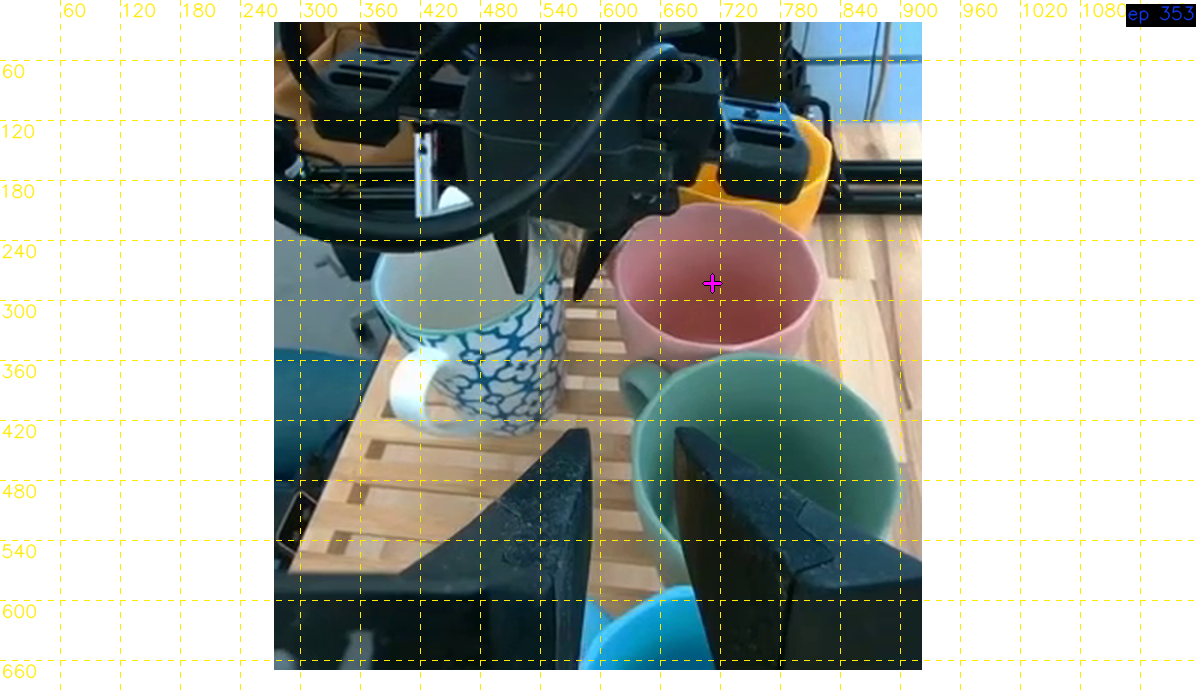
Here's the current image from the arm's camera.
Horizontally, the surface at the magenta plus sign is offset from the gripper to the right.
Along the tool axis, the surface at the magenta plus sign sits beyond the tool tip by 20 cm.
